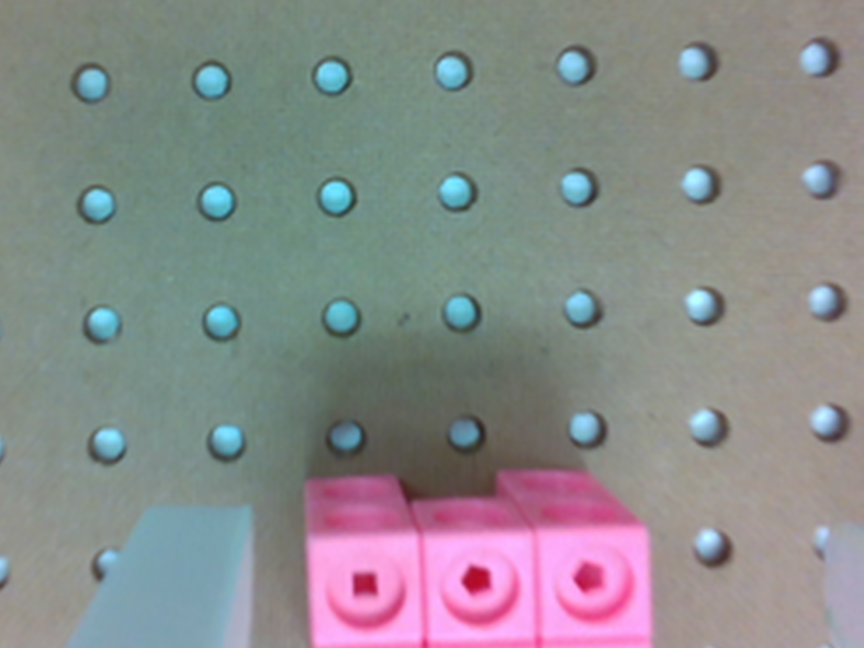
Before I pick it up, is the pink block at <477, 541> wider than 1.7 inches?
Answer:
Nope.
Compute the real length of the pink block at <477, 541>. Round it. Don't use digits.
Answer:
One inch.
